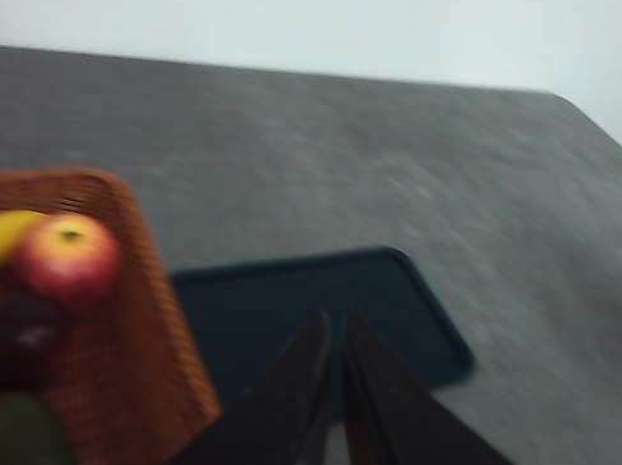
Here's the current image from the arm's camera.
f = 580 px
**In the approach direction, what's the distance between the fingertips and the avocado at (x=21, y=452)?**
0.135 metres

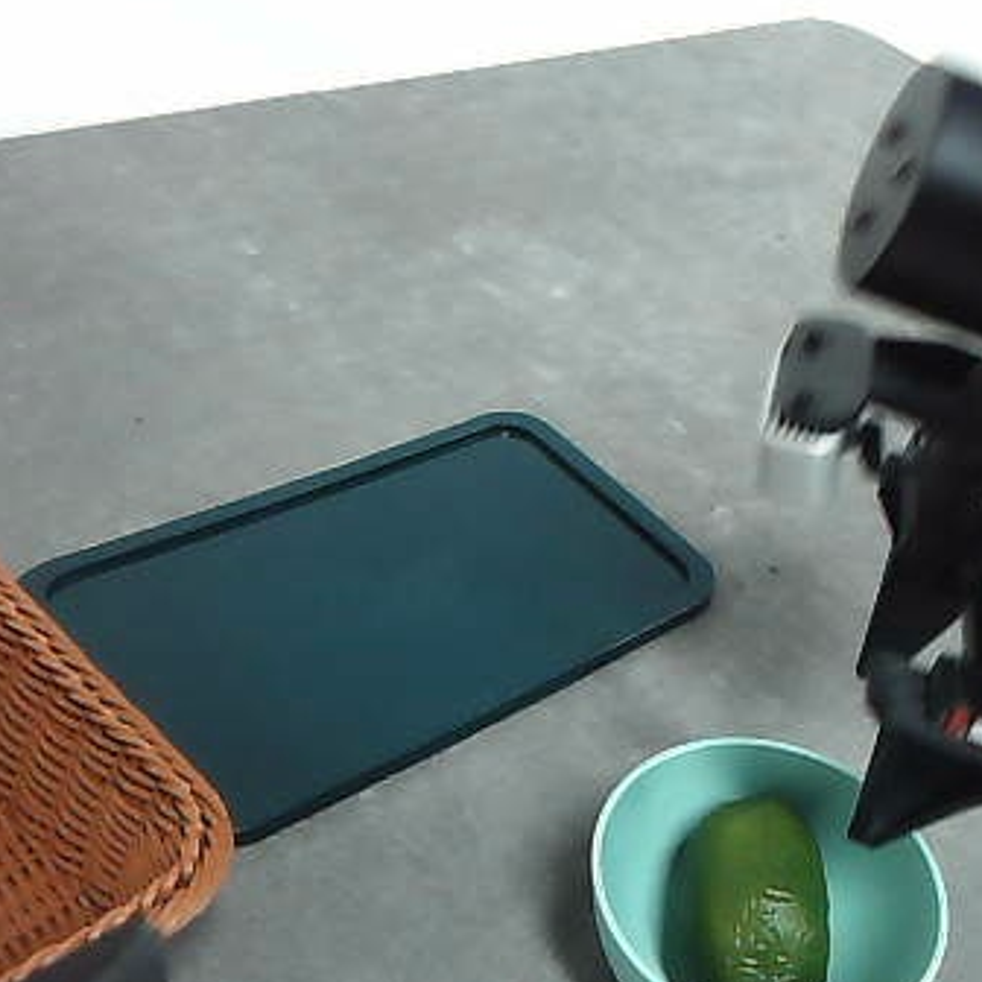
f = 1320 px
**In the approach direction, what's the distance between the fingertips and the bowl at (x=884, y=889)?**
0.301 metres

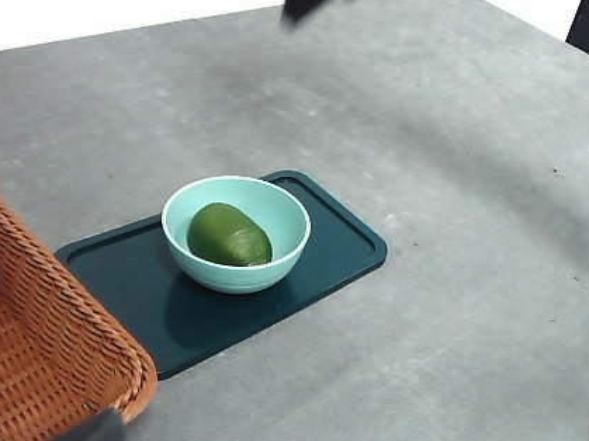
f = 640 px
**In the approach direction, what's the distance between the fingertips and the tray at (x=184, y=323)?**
0.365 metres

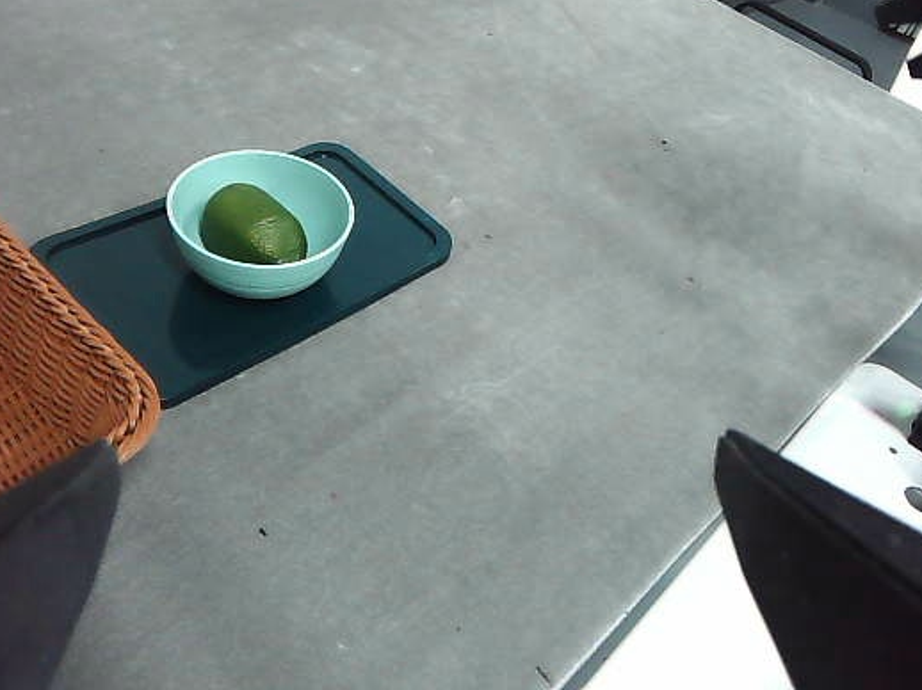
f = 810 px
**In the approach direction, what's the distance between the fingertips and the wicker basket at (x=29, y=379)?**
0.301 metres

